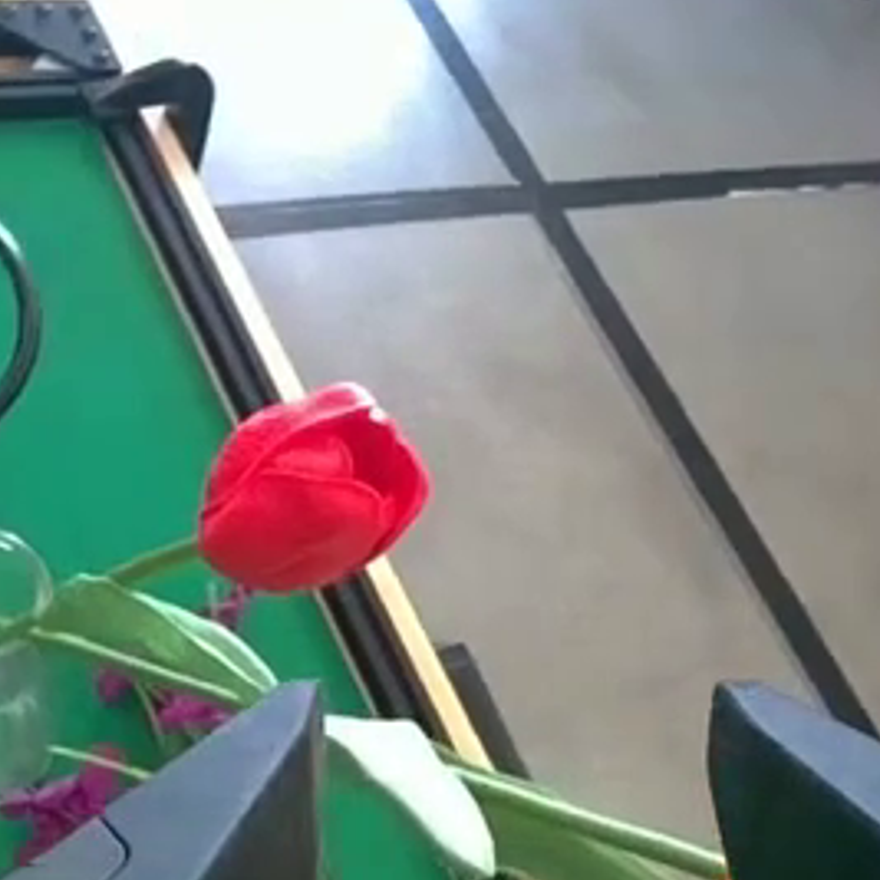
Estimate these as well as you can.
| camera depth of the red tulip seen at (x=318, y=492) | 17.7cm |
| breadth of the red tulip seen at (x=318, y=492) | 4.3cm |
